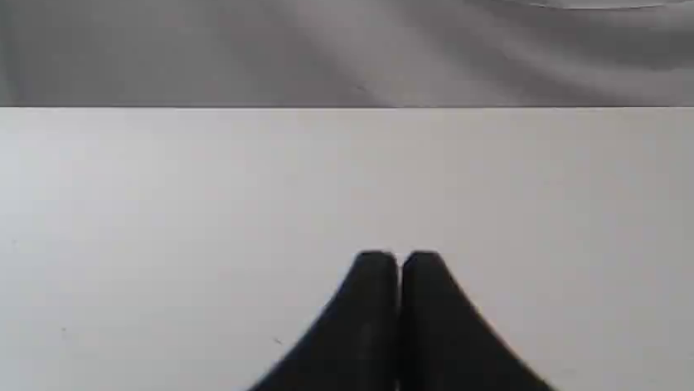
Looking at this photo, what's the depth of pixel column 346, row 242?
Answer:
~50.0 centimetres
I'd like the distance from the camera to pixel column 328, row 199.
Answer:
~54.7 centimetres
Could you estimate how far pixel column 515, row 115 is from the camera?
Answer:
~68.7 centimetres
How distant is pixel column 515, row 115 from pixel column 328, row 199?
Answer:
~23.5 centimetres
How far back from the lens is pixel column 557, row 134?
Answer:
~65.3 centimetres
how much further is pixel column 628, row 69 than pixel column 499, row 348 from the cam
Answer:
~79.4 centimetres
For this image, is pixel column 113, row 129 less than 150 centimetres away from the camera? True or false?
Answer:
True
